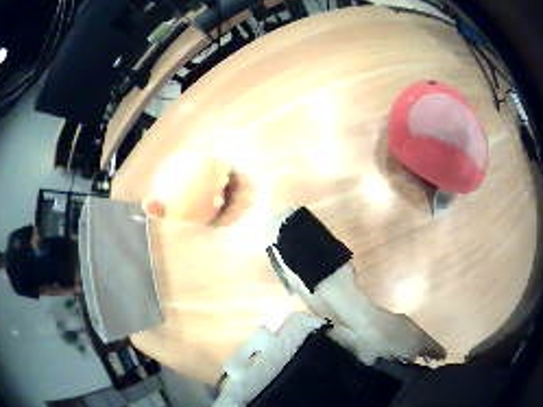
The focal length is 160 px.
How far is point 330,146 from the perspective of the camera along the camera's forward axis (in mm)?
213

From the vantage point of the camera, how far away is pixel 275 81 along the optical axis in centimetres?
26.4

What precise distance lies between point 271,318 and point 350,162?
0.787 ft

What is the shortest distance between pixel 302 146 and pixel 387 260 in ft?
0.592

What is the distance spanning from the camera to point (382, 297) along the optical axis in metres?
0.159

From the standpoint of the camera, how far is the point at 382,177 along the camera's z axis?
0.182 m

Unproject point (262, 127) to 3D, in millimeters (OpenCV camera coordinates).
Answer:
(-12, -125, 259)

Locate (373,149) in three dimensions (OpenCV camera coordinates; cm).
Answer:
(13.0, -7.1, 19.0)

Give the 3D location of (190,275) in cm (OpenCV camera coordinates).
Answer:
(-15.5, 13.9, 27.5)

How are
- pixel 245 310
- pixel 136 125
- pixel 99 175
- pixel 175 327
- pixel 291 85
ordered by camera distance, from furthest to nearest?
pixel 99 175 → pixel 136 125 → pixel 175 327 → pixel 291 85 → pixel 245 310

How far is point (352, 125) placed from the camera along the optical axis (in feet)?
0.671

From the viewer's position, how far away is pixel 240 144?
0.271m

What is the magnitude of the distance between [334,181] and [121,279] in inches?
17.48

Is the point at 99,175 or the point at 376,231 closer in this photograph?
the point at 376,231

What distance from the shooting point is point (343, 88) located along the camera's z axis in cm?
21.5

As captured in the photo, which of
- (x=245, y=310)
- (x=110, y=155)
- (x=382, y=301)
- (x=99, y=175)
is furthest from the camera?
(x=99, y=175)

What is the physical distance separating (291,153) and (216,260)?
0.206 m

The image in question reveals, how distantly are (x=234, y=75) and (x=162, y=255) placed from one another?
17.65 inches

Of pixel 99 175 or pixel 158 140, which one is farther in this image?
pixel 99 175

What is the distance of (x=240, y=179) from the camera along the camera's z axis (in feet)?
0.853

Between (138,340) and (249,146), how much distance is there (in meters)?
0.758

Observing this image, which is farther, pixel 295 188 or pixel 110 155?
pixel 110 155

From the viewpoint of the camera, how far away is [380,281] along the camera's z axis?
0.538ft
